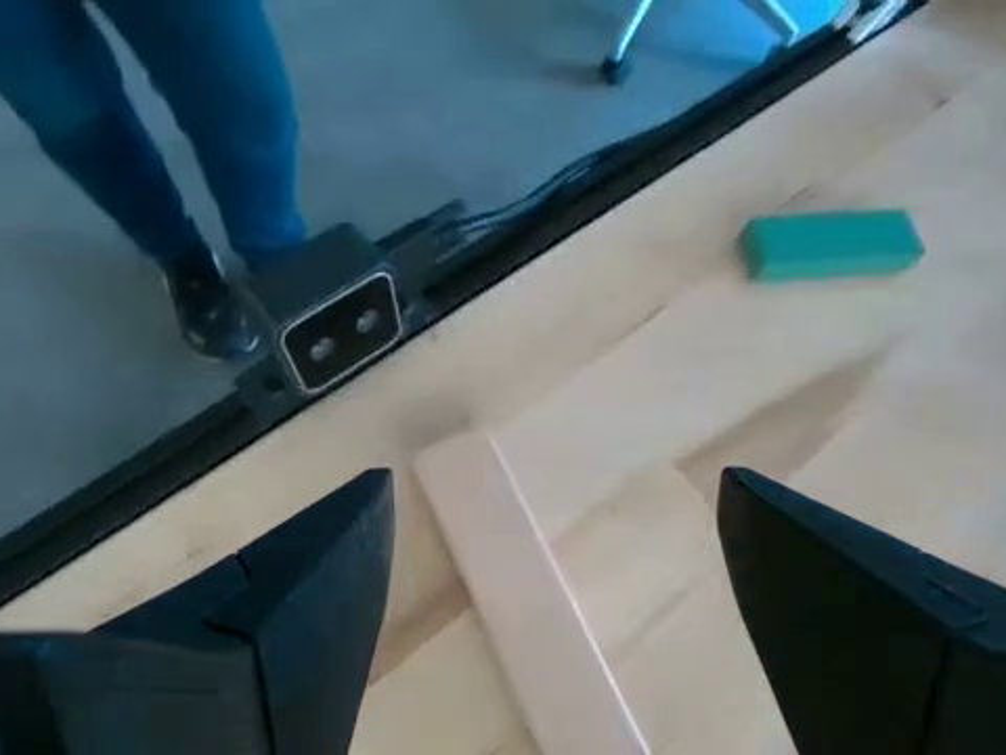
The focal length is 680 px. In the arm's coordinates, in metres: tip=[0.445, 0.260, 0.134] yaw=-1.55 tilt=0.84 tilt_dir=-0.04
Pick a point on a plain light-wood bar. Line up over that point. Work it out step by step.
Plain light-wood bar: at (529, 588)
Where the gripper would land: (507, 611)
Error right in the picture ≈ 0.007 m
Error up in the picture ≈ 0.008 m
Picture right, in the arm's axes = (cos(yaw), sin(yaw)) = (cos(-1.55), sin(-1.55)) = (0.021, -1.000)
Picture up, in the arm's axes = (-sin(yaw), cos(yaw)) = (1.000, 0.021)
Move = error right * picture right + error up * picture up = 0.007 * (0.021, -1.000) + 0.008 * (1.000, 0.021) = (0.008, -0.007) m
New position = tip + move = (0.445, 0.260) + (0.008, -0.007) = (0.453, 0.253) m
Distance to move = sqrt(0.008^2 + (-0.007)^2) = 0.011 m
Lined up before the move (within 0.02 m)? 0.011 < 0.02, so yes
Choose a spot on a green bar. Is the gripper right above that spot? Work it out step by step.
Green bar: at (830, 244)
Where the gripper would land: (507, 611)
Error right in the picture ≈ 0.137 m
Error up in the picture ≈ 0.149 m
Picture right, in the arm's axes = (cos(yaw), sin(yaw)) = (cos(-1.55), sin(-1.55)) = (0.021, -1.000)
Picture up, in the arm's axes = (-sin(yaw), cos(yaw)) = (1.000, 0.021)
Move = error right * picture right + error up * picture up = 0.137 * (0.021, -1.000) + 0.149 * (1.000, 0.021) = (0.152, -0.134) m
New position = tip + move = (0.445, 0.260) + (0.152, -0.134) = (0.597, 0.126) m
Distance to move = sqrt(0.152^2 + (-0.134)^2) = 0.203 m
Lined up (within 0.02 m)? 0.203 >= 0.02, so no
